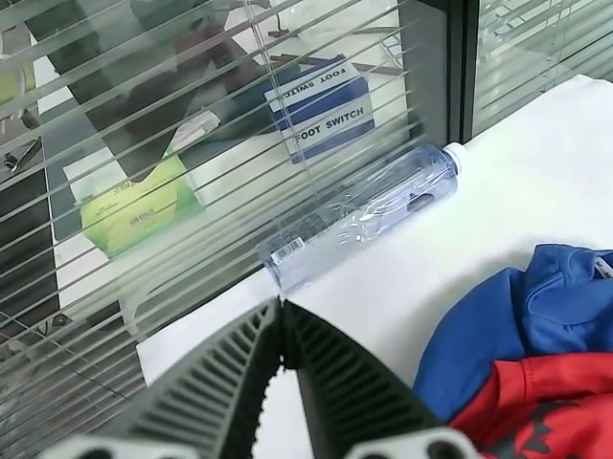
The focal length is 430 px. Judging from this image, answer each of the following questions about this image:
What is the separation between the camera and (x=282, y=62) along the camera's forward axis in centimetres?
37.7

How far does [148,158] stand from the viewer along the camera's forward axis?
1.252 feet

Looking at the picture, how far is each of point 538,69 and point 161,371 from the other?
514 millimetres

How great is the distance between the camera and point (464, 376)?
0.290 metres

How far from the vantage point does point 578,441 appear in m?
0.225

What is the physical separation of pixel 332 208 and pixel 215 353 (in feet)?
1.036

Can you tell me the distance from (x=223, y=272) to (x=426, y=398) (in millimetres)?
250

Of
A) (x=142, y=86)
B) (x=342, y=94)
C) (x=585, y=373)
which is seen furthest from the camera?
(x=342, y=94)

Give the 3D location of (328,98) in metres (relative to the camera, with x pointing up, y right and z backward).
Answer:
(0.136, 0.021, -0.445)

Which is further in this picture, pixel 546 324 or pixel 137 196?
pixel 137 196

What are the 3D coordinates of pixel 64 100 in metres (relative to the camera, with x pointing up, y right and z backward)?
(0.092, -0.172, -0.308)

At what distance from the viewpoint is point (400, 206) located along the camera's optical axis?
0.439 m

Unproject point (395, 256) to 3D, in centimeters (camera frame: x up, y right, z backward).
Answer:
(-2.6, 8.7, -42.7)

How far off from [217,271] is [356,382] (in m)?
0.382

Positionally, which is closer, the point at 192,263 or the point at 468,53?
the point at 468,53

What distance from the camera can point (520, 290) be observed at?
32.2cm

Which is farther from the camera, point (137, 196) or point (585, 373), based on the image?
point (137, 196)

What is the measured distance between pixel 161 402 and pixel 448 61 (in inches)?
16.13

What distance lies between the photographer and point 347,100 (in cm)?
46.0

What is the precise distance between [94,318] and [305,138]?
0.300m

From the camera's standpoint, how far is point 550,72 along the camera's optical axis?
19.64 inches

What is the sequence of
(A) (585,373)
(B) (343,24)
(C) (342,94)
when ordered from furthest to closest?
(C) (342,94) > (B) (343,24) > (A) (585,373)

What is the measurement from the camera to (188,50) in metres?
0.321
